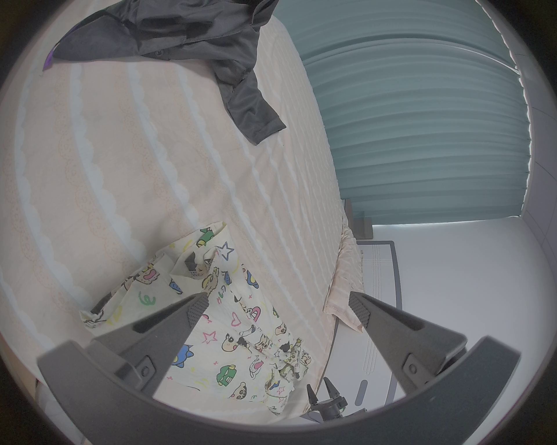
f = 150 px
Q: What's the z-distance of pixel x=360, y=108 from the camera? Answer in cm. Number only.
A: 96.6
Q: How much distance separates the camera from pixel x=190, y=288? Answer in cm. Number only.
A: 14.8
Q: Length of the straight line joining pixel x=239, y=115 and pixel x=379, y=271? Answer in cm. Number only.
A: 136.9
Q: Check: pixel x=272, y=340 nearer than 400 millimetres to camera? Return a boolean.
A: True
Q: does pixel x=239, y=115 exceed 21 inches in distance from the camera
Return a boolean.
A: False
